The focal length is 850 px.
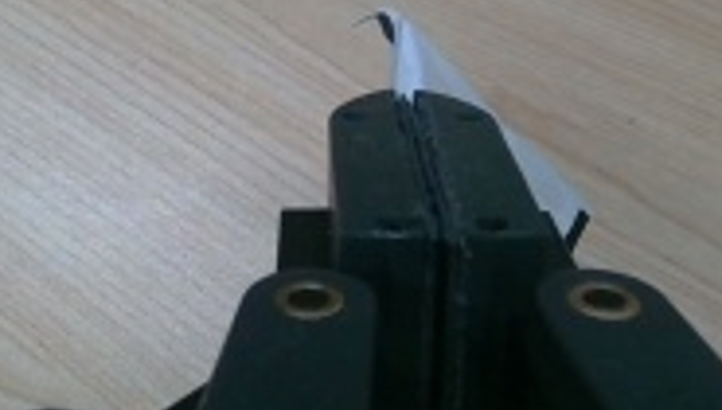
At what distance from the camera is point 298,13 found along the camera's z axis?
18.8 centimetres

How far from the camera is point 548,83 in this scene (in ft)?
0.596

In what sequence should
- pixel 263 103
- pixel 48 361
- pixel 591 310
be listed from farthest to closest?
pixel 263 103
pixel 48 361
pixel 591 310

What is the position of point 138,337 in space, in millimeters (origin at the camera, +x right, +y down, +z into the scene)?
(-42, 24, 160)

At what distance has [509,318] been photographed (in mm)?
82

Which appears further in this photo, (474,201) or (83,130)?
(83,130)

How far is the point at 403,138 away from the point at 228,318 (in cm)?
7.1

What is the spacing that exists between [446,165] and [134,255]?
0.302 feet

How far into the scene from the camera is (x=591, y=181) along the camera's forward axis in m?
0.173

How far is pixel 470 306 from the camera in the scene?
0.081 metres

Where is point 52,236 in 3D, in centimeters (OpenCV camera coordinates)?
(-6.1, 0.6, 16.8)

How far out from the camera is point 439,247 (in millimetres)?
83

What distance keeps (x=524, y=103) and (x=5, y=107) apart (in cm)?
11.1

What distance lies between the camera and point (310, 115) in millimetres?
178

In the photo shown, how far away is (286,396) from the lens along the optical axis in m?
0.062

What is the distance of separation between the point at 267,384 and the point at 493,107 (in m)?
0.126

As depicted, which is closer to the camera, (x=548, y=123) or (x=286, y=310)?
(x=286, y=310)

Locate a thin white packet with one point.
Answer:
(431, 68)
